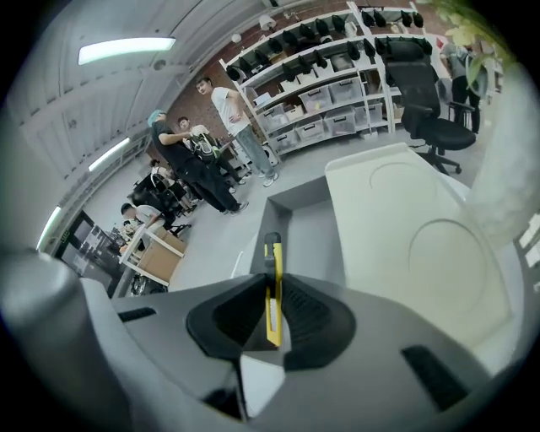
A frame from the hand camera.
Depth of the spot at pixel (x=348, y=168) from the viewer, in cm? About 15.8 cm.
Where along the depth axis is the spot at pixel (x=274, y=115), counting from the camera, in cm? About 163.5 cm.
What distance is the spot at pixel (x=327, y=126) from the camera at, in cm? About 157.8 cm.
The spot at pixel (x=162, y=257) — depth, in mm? About 1443 mm.
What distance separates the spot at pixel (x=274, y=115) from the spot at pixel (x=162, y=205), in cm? About 251.5 cm.
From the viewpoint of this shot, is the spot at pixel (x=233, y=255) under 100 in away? Yes.
